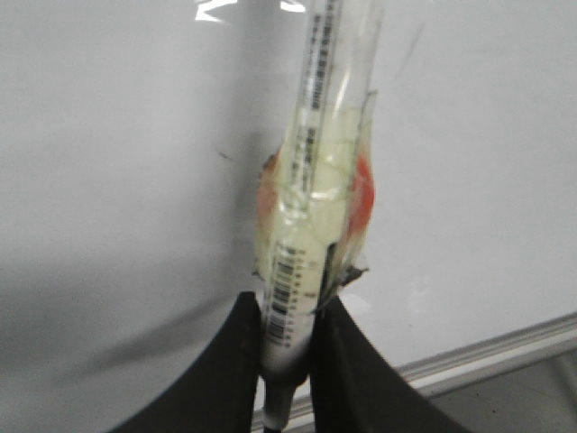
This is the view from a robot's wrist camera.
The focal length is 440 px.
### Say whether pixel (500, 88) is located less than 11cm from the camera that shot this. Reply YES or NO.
NO

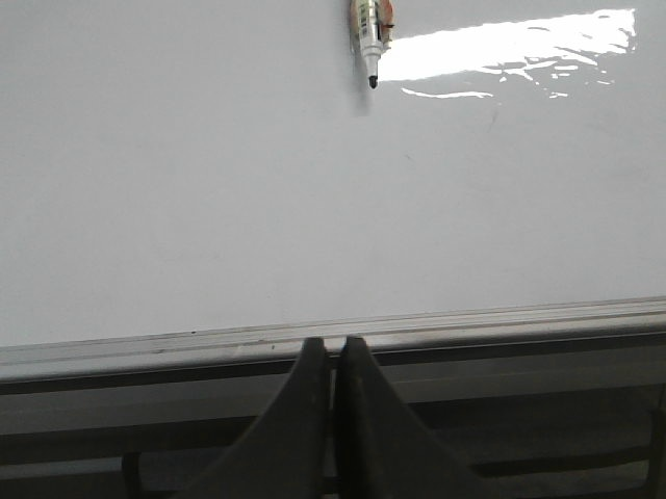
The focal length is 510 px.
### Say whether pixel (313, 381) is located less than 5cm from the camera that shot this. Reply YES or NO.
NO

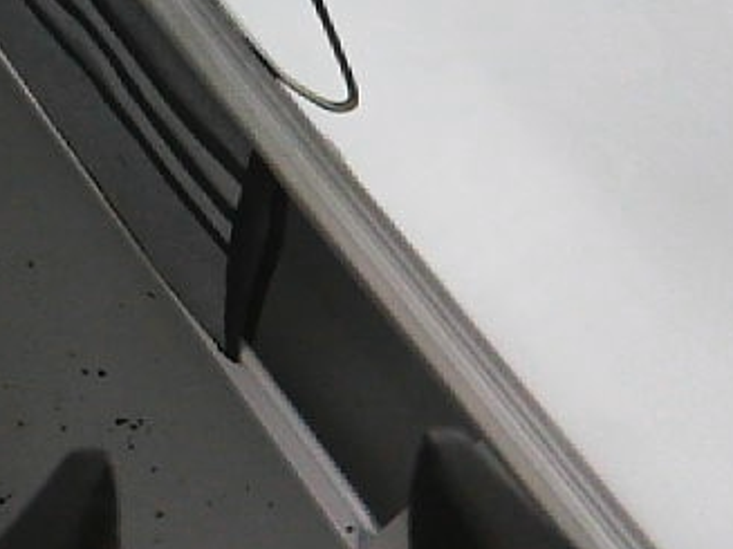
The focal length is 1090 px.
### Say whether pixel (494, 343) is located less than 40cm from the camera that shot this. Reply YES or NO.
YES

